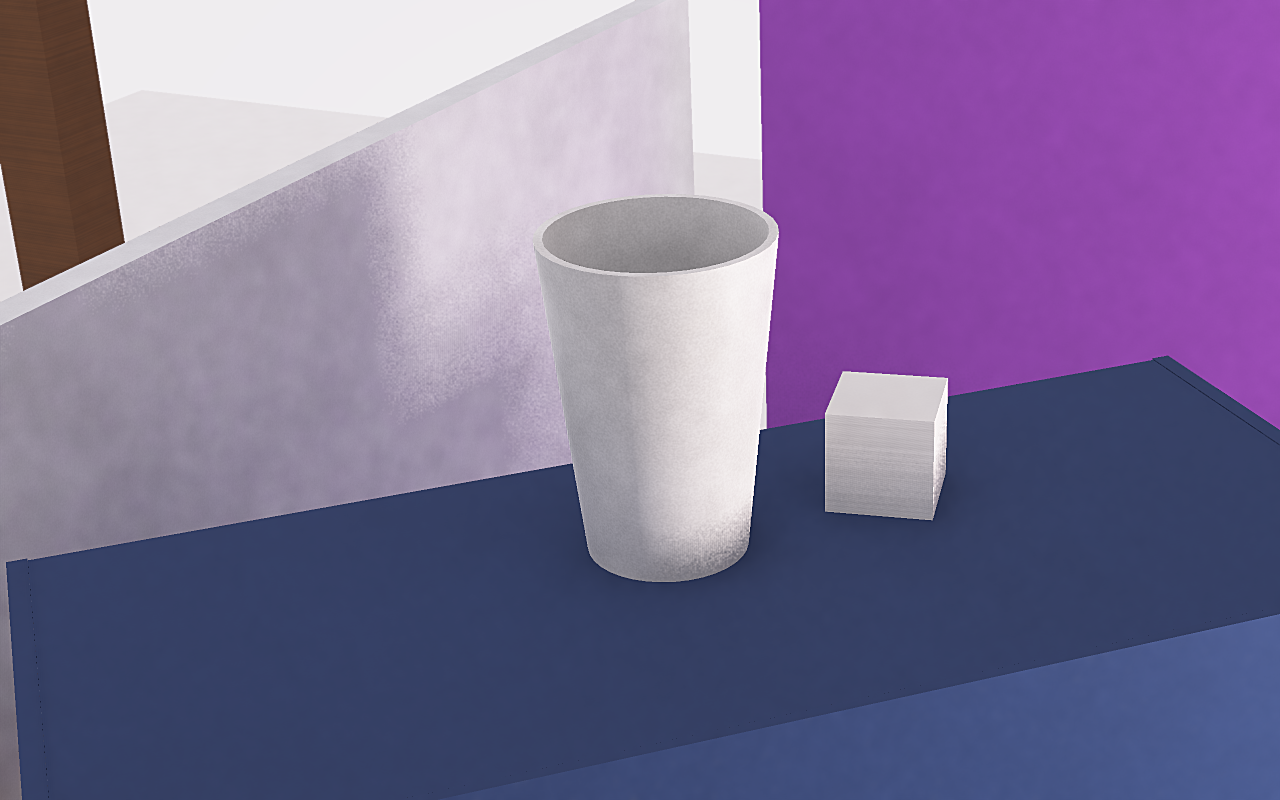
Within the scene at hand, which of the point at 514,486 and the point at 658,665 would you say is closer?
the point at 658,665

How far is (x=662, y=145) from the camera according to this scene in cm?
135.2

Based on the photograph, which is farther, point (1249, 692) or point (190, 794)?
point (1249, 692)

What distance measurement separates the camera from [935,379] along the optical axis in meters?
0.708

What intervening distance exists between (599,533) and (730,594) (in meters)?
0.049

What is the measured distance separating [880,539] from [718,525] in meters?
0.062

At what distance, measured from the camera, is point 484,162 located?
1152 mm

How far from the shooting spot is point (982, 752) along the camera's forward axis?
1.997 feet

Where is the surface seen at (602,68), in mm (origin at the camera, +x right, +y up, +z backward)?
(-24, 209, -1260)

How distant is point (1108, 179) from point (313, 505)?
53.6 centimetres

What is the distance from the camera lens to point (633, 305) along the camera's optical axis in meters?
0.609

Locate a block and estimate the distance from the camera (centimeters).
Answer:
(886, 445), 68.4 centimeters

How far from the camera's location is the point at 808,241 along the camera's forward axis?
135.7 centimetres

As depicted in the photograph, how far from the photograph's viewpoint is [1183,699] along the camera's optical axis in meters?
0.626

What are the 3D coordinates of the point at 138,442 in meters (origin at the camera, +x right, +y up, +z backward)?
(-0.231, -0.020, -0.921)

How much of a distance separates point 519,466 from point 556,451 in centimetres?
4.6

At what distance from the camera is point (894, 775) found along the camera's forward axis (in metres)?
0.601

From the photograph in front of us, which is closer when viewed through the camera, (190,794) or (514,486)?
(190,794)
